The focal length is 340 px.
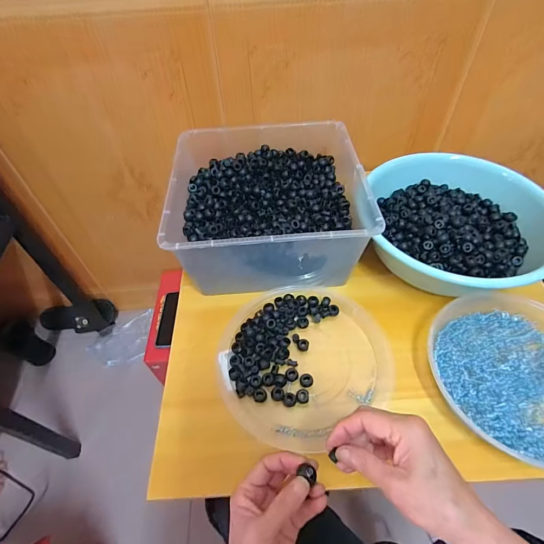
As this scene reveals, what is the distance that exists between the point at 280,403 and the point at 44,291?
0.926 meters

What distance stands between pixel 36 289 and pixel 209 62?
85.5 cm

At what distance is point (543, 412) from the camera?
0.418m

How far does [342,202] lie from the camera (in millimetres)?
566

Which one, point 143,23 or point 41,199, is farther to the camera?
point 41,199

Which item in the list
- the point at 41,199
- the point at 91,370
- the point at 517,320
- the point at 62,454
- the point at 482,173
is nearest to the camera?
the point at 517,320

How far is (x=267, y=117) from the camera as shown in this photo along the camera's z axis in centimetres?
65.2

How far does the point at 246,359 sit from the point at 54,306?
88.4 centimetres

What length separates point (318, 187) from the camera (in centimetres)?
60.7

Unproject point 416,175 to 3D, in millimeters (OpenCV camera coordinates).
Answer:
(269, -180, 628)

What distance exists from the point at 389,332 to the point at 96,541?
0.824 metres

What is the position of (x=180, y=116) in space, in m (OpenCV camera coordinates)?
(-0.175, -0.295, 0.641)

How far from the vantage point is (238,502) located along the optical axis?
308 millimetres

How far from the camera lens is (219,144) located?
2.085 ft

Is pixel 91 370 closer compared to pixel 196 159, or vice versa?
pixel 196 159

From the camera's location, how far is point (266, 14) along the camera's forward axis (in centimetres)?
53.0

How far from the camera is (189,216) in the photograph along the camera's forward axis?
1.787ft

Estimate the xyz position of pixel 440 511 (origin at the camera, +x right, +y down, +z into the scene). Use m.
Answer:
(0.122, 0.173, 0.244)

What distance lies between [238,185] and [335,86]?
261 millimetres

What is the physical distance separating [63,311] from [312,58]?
3.337ft

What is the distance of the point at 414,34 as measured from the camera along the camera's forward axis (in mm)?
561

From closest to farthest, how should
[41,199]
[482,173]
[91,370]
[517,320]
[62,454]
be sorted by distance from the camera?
[517,320], [482,173], [41,199], [62,454], [91,370]

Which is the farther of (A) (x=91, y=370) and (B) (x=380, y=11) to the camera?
(A) (x=91, y=370)
